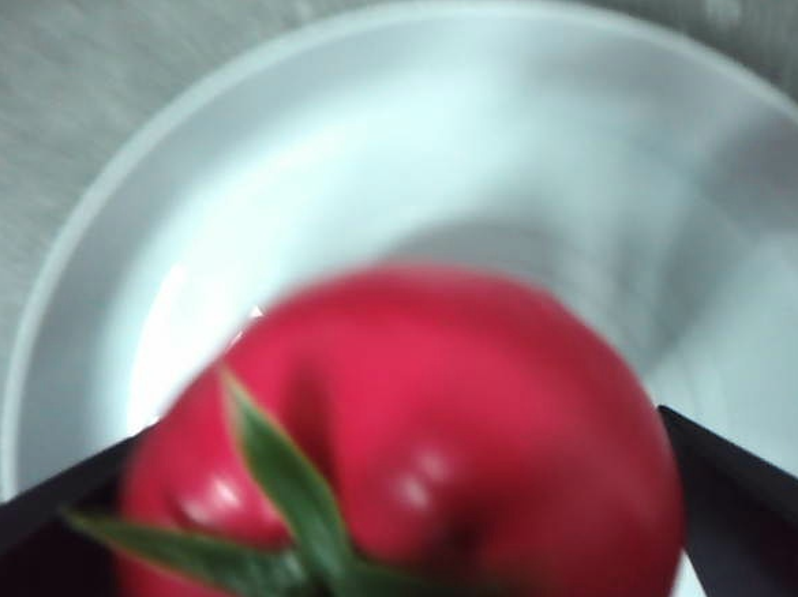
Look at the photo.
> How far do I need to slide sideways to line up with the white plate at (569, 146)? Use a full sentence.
The left-right offset of the white plate at (569, 146) with respect to the end effector is 30mm right.
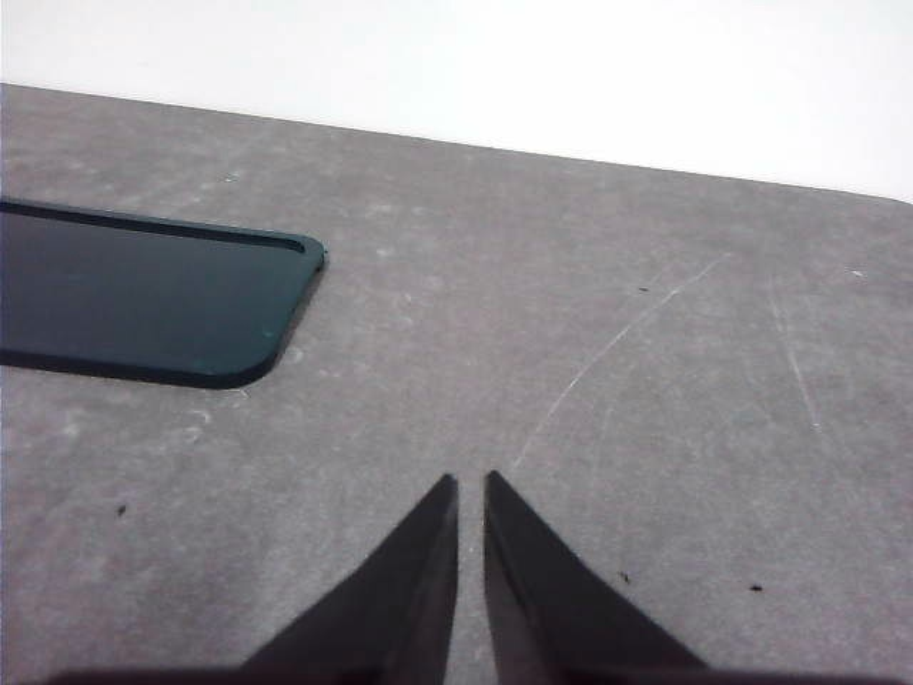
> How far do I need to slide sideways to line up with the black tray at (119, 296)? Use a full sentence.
The left-right offset of the black tray at (119, 296) with respect to the end effector is 195mm left.
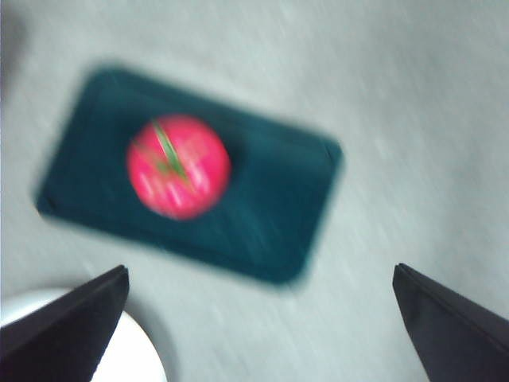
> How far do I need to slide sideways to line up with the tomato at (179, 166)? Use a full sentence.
The left-right offset of the tomato at (179, 166) with respect to the end effector is 64mm left.
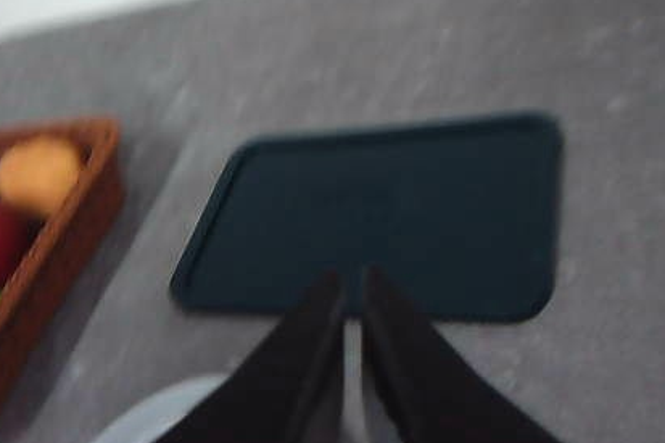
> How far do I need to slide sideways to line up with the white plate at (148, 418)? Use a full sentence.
The left-right offset of the white plate at (148, 418) with respect to the end effector is 120mm left.
